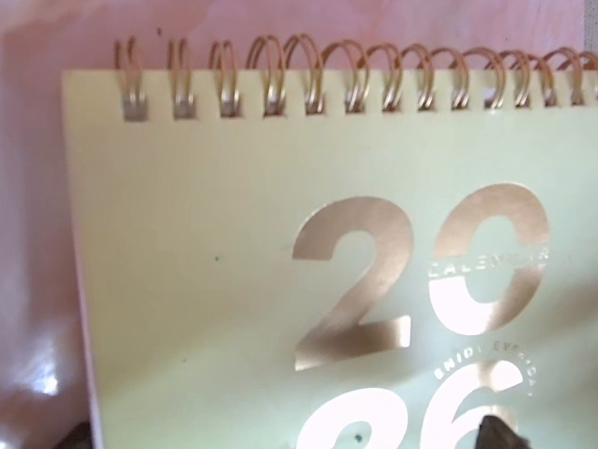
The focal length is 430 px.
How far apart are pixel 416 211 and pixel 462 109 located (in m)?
0.021

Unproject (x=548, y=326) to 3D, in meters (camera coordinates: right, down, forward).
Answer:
(0.062, 0.024, 0.112)

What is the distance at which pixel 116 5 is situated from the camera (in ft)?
0.264

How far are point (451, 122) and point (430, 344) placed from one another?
1.82 inches

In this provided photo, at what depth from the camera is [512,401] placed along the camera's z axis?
0.114 m

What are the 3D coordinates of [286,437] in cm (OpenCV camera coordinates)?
(-0.3, 4.1, 9.1)

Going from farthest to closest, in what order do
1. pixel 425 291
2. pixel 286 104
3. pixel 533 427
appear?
pixel 533 427 → pixel 425 291 → pixel 286 104

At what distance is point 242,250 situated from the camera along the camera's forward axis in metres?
0.076

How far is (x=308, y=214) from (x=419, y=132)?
0.026 m

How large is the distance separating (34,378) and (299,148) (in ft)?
0.225

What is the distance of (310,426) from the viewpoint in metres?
0.093

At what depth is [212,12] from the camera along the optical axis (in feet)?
0.314

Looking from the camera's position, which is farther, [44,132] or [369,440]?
[369,440]

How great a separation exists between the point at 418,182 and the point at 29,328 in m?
0.081

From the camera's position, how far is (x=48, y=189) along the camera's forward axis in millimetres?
80

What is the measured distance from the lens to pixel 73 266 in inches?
3.42

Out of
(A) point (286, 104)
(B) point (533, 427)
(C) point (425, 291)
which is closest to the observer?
(A) point (286, 104)

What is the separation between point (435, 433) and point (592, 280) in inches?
2.12

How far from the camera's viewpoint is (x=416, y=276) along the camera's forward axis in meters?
0.092

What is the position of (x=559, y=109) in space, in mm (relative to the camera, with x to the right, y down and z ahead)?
(56, -23, 93)

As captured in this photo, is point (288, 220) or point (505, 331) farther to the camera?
point (505, 331)

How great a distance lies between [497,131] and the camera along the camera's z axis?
0.292ft

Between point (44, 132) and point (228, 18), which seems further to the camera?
point (228, 18)
